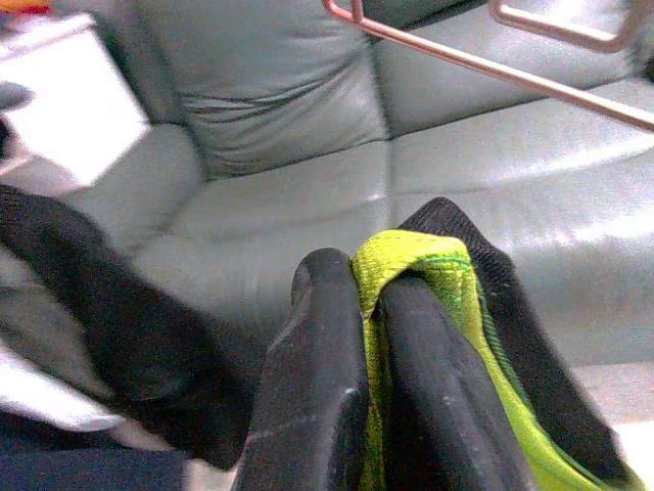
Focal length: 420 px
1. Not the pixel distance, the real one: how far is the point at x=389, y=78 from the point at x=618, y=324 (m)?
0.665
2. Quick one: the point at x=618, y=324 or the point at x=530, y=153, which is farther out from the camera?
point at x=530, y=153
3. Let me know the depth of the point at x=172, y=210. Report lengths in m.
0.891
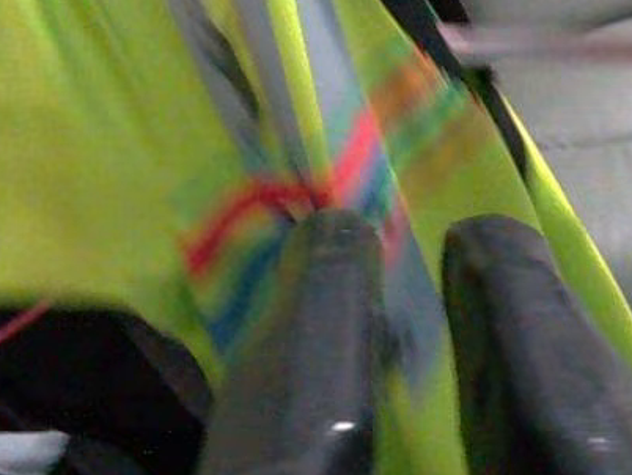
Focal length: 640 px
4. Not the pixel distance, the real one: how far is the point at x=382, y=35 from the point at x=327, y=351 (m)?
0.096
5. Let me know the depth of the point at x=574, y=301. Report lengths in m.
0.069
